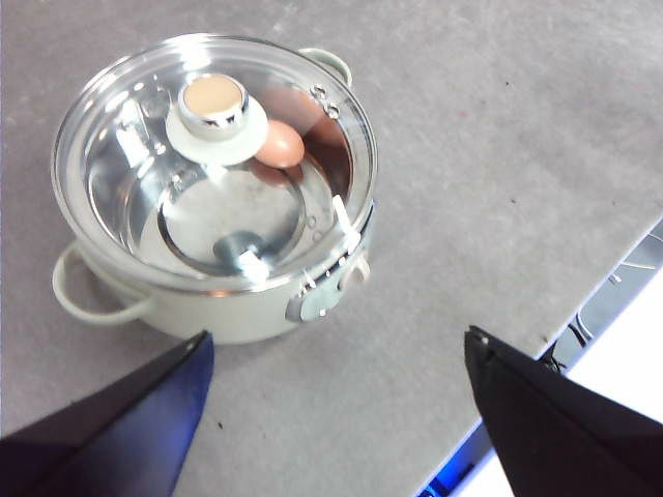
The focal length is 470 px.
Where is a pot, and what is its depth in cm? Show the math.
Pixel: (223, 312)
Opposite edges: (51, 176), (373, 201)
Apparent size = √((373 - 51)² + (201 - 176)²) = 323 px
Real size ≈ 23.4 cm
Distance = focal length × real size / apparent size = 470 × 23.4 / 323 = 34.0 cm
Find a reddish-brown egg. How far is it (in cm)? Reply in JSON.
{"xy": [281, 143], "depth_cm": 44.7}
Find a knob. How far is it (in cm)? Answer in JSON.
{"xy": [214, 104], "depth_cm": 31.1}
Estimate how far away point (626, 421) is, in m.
0.08
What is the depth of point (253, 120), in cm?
33.3
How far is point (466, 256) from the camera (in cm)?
50.4
